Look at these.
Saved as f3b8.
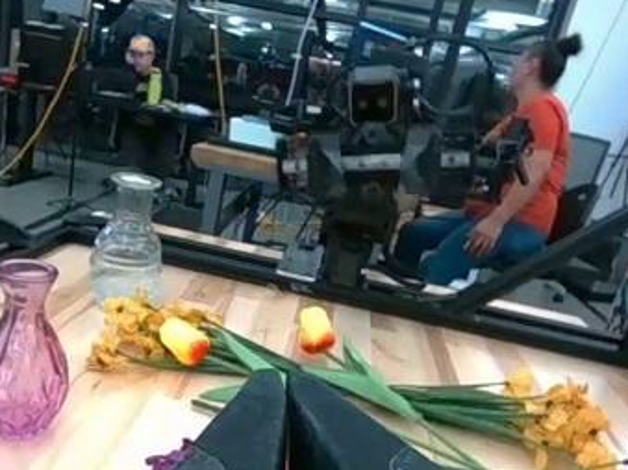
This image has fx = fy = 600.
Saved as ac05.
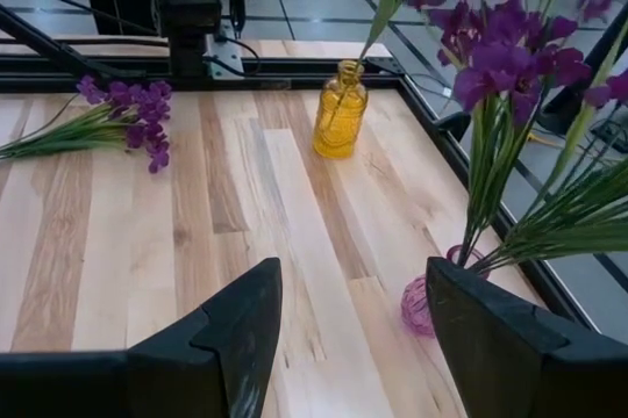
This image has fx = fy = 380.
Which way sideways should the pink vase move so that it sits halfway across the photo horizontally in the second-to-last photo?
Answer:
Right.
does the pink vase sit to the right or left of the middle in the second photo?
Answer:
Right.
